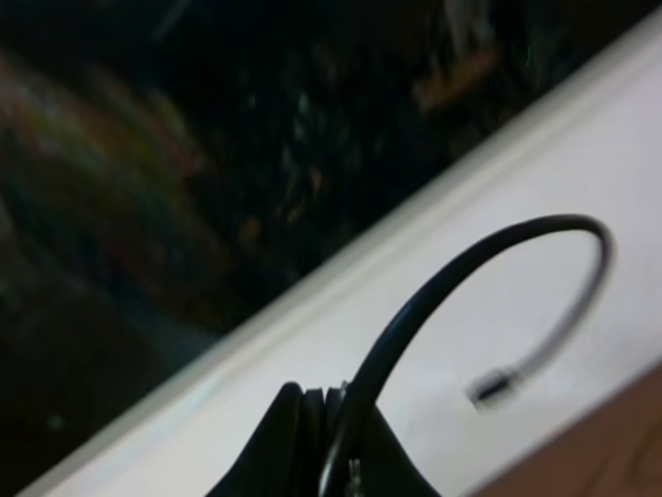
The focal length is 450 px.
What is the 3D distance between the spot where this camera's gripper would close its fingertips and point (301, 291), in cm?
43.6

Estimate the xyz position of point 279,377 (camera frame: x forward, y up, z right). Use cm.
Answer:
(52.5, -15.1, -6.1)

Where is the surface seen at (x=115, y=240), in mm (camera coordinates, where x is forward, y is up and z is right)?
(999, 17, -486)

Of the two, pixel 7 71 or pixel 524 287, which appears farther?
pixel 7 71

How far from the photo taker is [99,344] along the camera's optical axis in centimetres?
104.8

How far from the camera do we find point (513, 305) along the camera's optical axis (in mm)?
544

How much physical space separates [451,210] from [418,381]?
216mm

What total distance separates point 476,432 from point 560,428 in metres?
0.12

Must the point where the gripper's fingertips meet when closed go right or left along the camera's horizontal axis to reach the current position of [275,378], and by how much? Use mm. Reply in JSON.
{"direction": "left", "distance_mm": 63}

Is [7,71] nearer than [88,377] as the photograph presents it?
Yes

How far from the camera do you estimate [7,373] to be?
1.03 meters

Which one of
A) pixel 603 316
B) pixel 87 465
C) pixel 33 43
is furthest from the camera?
pixel 33 43

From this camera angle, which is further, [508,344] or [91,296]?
[91,296]

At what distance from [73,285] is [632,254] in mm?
1062

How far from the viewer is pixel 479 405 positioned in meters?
0.58

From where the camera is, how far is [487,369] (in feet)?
1.86

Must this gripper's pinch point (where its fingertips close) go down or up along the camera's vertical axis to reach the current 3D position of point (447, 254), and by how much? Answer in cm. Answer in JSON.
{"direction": "up", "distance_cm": 2.7}

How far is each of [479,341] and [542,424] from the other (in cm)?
17.3

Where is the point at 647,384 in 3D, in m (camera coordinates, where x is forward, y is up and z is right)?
(0.591, -0.179, 0.418)

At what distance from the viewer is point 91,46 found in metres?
0.88

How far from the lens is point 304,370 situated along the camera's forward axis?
0.53 meters

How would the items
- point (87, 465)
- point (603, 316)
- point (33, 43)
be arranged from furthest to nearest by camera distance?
point (33, 43), point (603, 316), point (87, 465)

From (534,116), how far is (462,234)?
6.07 inches

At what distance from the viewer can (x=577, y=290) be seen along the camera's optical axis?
552 mm

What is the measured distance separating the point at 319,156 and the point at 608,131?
62.9cm

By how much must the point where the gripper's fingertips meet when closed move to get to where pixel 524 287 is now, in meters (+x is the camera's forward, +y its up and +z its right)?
(0.444, -0.013, 0.234)

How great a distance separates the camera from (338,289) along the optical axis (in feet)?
1.67
